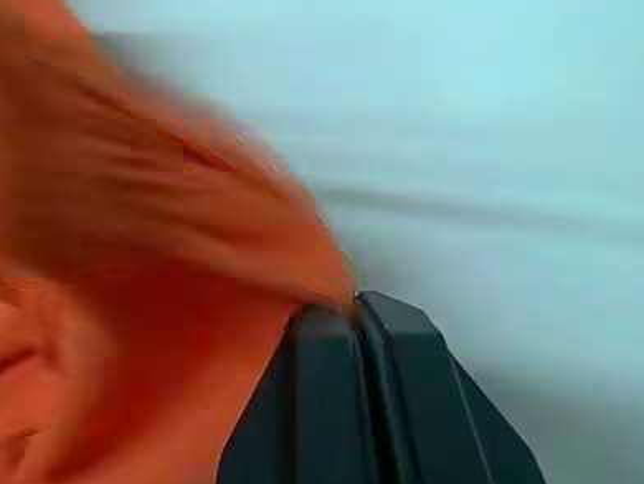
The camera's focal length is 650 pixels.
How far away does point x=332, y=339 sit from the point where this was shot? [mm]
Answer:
76mm
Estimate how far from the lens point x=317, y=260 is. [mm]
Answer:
98mm
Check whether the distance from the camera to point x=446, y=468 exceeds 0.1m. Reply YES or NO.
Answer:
NO
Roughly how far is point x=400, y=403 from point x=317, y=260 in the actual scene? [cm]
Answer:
3.4cm
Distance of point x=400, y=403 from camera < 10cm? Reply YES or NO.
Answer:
YES
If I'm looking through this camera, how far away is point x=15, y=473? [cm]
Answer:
13.5cm
